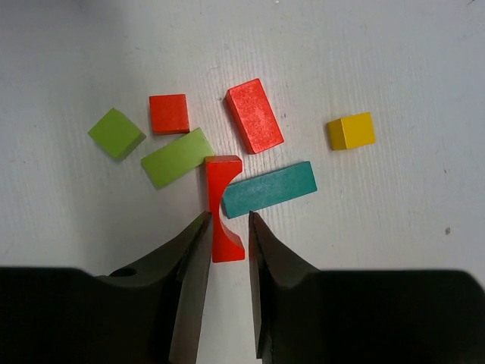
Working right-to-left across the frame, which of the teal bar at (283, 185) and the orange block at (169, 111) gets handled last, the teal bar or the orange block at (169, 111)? the orange block
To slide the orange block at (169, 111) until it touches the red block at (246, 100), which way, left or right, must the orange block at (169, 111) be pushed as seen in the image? right
